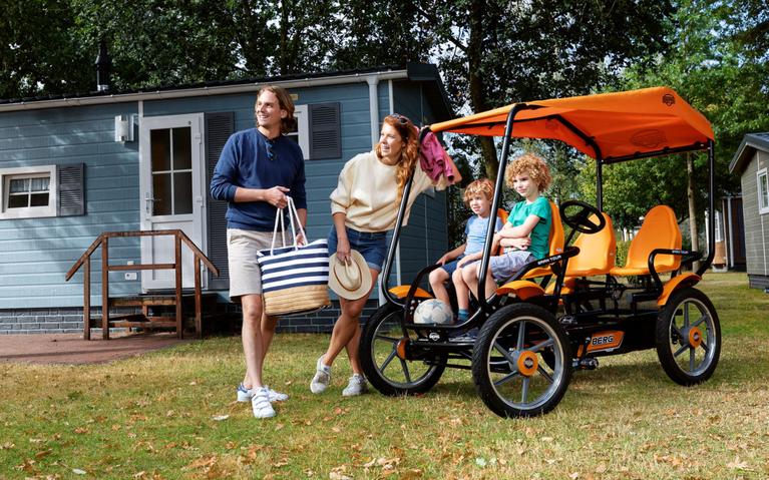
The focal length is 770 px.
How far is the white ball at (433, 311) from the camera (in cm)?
459.8
